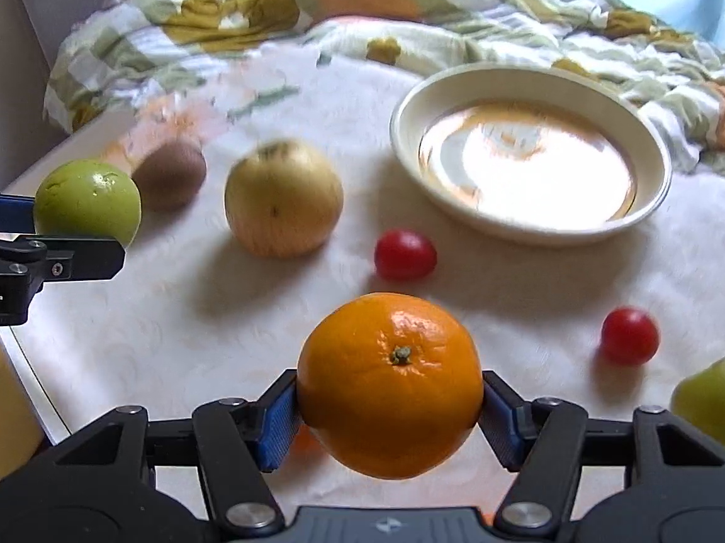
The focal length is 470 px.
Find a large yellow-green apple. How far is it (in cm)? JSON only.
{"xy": [284, 207], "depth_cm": 24.4}
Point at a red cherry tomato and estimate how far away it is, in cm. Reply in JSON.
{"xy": [406, 254], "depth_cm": 24.9}
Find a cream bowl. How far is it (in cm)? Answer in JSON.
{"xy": [532, 77], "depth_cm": 35.2}
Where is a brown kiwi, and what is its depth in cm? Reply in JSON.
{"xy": [170, 173], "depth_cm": 29.3}
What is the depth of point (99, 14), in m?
0.856
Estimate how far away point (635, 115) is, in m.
0.304
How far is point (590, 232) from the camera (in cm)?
23.4
